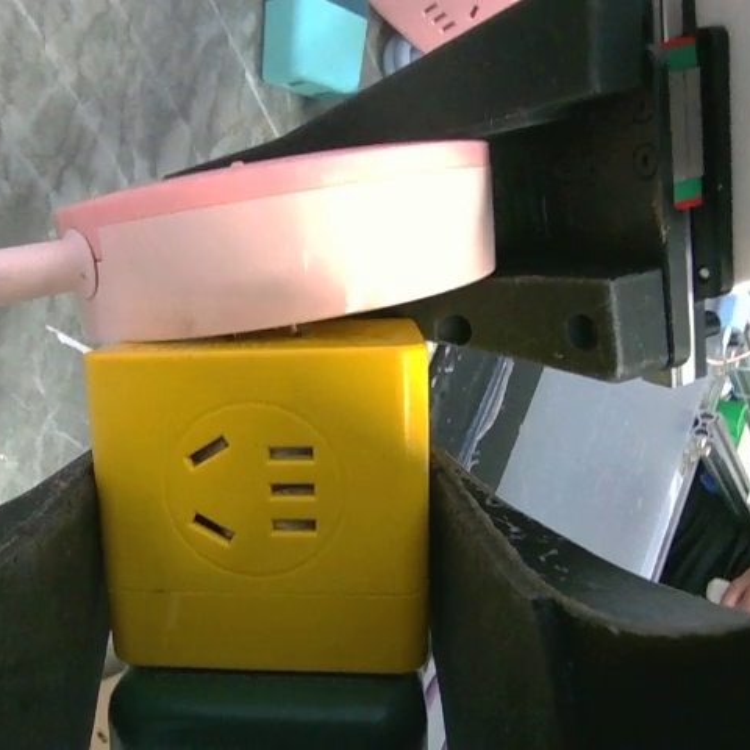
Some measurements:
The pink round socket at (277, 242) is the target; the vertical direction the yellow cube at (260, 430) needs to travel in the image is up.
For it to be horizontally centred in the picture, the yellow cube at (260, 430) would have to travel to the right.
